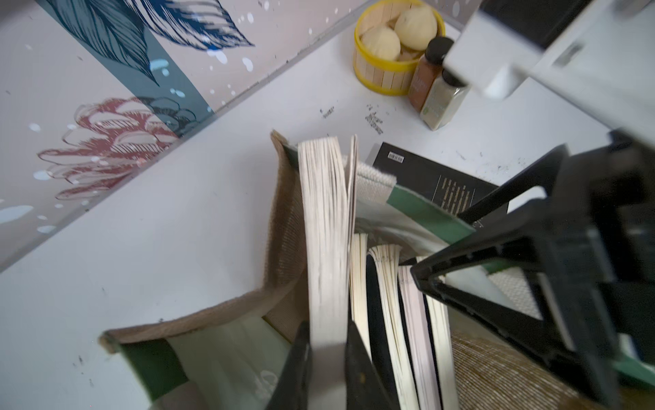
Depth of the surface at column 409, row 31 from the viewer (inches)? 16.3in
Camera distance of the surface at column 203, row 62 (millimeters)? 425mm
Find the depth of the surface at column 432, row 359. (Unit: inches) 6.0in
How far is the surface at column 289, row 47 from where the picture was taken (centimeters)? 51.7cm
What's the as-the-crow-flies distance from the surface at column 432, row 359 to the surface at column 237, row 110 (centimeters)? 48.6cm
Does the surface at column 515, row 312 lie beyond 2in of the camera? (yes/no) yes
